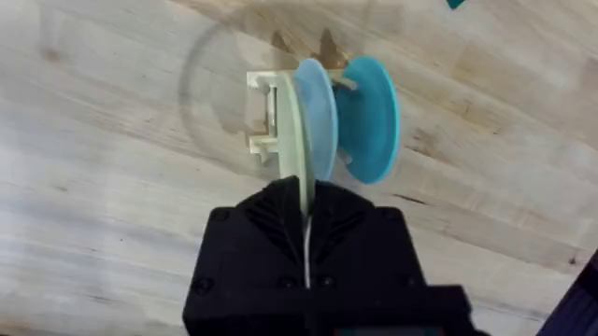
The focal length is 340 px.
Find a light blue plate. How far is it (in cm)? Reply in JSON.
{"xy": [312, 79], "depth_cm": 28.3}
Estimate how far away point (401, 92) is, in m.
0.378
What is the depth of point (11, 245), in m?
0.356
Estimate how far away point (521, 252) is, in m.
0.496
